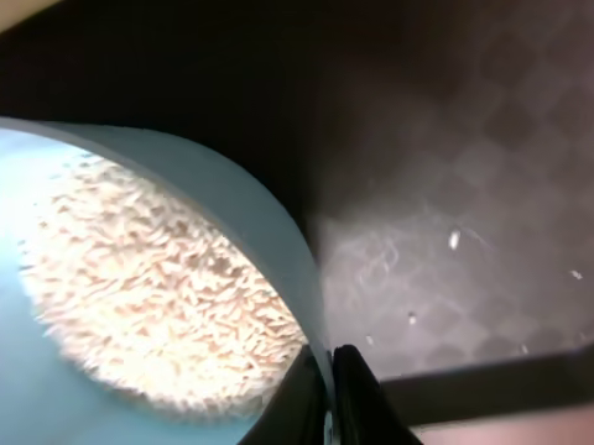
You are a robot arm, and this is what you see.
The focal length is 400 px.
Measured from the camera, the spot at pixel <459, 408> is 14 cm away.
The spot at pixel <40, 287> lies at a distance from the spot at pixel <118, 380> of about 4 cm.
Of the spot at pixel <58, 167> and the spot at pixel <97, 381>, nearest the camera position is the spot at pixel <58, 167>.
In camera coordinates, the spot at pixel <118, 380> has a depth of 15 cm.
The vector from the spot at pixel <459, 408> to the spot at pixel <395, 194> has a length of 8 cm.
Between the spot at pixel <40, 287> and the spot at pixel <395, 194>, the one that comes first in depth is the spot at pixel <395, 194>.
